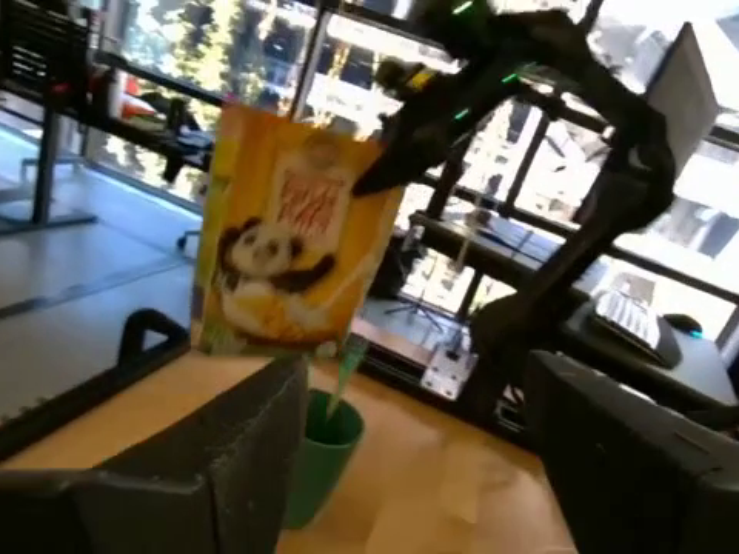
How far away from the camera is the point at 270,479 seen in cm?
7.9

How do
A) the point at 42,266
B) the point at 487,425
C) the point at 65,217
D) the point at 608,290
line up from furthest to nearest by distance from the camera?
1. the point at 65,217
2. the point at 42,266
3. the point at 608,290
4. the point at 487,425

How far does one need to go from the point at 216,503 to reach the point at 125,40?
4432 millimetres

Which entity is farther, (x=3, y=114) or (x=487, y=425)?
(x=3, y=114)

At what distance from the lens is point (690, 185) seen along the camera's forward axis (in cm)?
308.8

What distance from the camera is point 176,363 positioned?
0.588 metres

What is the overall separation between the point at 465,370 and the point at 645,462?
0.741 meters

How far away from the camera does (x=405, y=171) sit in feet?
1.556

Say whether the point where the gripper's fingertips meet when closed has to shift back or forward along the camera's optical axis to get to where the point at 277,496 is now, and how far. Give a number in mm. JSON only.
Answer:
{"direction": "back", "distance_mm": 26}

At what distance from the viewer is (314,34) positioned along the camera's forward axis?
3.415 m

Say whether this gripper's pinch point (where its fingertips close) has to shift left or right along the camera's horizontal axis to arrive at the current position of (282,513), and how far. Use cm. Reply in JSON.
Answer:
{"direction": "left", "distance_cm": 2.5}

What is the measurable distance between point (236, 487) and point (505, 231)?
1.338 meters

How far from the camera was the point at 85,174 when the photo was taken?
3.817m

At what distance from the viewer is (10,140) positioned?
3597mm

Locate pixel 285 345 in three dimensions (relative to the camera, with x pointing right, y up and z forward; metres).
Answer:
(-0.092, -0.075, 0.547)

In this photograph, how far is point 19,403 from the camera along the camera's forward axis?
1590 mm

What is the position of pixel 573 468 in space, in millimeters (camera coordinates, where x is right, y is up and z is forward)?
(35, -33, 84)

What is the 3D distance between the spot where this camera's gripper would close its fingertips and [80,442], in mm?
437

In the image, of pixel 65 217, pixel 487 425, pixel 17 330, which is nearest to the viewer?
pixel 487 425

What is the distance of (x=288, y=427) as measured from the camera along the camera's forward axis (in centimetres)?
8.8

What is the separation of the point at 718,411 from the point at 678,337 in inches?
29.17

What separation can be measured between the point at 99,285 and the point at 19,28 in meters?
1.141

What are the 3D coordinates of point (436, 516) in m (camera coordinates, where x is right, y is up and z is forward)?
(0.068, -0.243, 0.502)

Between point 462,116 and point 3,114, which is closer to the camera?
point 462,116

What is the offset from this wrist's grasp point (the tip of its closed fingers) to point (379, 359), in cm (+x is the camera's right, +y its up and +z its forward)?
(0.5, -10.3, 63.7)

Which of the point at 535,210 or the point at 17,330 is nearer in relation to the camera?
the point at 17,330

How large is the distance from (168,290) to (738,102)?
3432 millimetres
